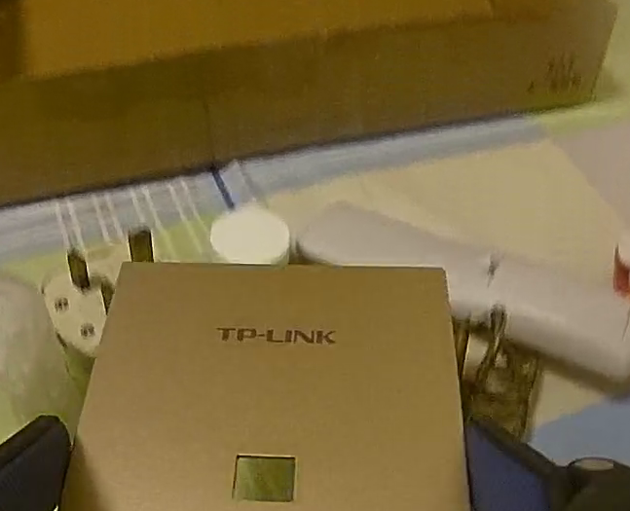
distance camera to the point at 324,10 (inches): 17.1
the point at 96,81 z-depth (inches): 11.0
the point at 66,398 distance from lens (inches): 8.5
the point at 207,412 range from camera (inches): 5.9
